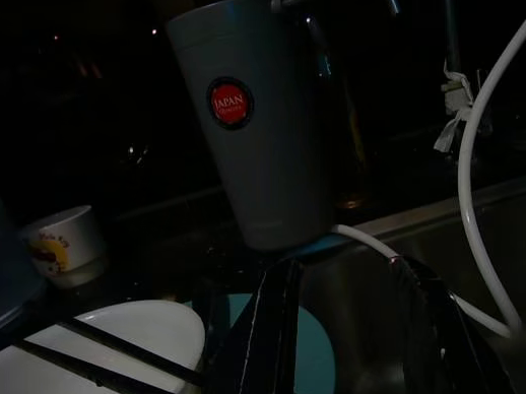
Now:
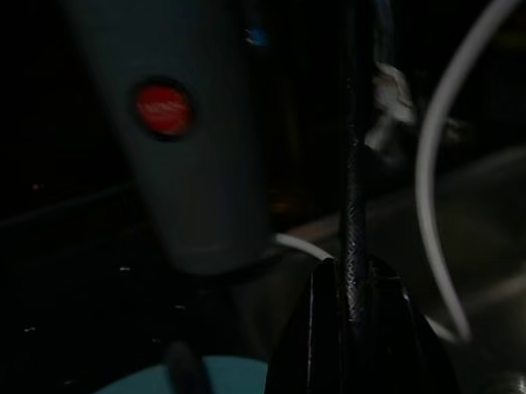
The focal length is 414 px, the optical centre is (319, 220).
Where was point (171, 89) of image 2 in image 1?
[235, 87]
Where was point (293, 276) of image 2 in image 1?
[350, 263]
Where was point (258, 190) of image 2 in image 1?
[315, 178]
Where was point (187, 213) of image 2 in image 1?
[252, 193]
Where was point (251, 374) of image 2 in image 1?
hidden
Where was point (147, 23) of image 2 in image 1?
[218, 39]
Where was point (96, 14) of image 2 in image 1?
[186, 37]
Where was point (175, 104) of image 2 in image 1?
[238, 99]
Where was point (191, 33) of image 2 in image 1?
[249, 43]
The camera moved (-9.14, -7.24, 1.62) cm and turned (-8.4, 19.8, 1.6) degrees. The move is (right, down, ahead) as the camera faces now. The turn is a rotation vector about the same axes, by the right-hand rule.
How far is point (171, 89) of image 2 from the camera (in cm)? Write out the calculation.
In image 1: (235, 87)
Lens distortion: small
Corrected for the turn = (235, 87) rotated by (8.4, -19.8, -1.6) degrees = (49, -6)
Disparity in x = 49 − 171 = -122 px
Pixels from centre = 49 − 319 = -270 px
Depth = (focal length × move right − pixels from centre × move ahead) ÷ disparity = (414 × (-9.14) − (-270) × 1.62) ÷ (-122) = (-3783.96 − (-437.4)) ÷ (-122) = -3346.56 ÷ (-122) = 27.4 cm
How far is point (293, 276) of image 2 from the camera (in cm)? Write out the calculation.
In image 1: (350, 263)
Lens distortion: small
Corrected for the turn = (350, 263) rotated by (8.4, -19.8, -1.6) degrees = (204, 203)
Disparity in x = 204 − 293 = -89 px
Pixels from centre = 204 − 319 = -115 px
Depth = (focal length × move right − pixels from centre × move ahead) ÷ disparity = (414 × (-9.14) − (-115) × 1.62) ÷ (-89) = (-3783.96 − (-186.3)) ÷ (-89) = -3597.66 ÷ (-89) = 40.4 cm
